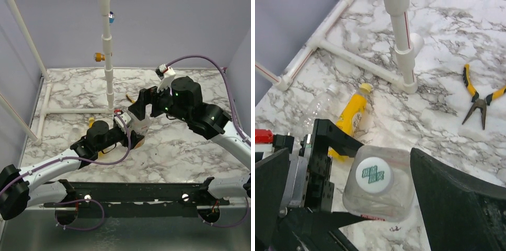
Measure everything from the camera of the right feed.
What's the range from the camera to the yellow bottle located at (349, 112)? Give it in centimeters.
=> About 49.4 centimetres.
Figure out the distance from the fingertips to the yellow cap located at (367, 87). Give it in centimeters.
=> About 41.3 centimetres.
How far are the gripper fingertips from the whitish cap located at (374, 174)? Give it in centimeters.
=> About 3.4 centimetres.
